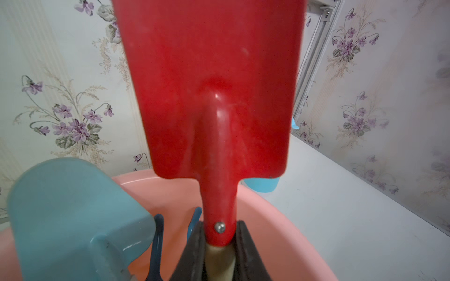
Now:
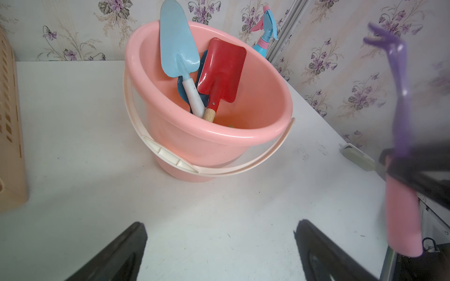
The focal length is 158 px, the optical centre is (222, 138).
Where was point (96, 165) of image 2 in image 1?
out of view
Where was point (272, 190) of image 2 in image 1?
out of view
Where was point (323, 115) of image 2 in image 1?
[393, 191]
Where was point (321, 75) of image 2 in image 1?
[368, 136]
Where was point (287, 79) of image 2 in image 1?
[318, 145]
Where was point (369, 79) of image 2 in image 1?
out of view
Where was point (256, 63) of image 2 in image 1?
[271, 245]
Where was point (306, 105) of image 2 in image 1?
[362, 185]
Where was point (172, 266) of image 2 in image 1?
out of view
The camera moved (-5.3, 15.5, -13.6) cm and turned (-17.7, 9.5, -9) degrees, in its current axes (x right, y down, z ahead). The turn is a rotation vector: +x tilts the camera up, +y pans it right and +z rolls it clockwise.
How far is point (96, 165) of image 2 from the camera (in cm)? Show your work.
Same point in image 1: out of view, so can't triangulate
Depth ≈ 25.6 cm
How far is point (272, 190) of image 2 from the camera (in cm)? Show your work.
Same point in image 1: out of view, so can't triangulate
Depth ≈ 34.9 cm
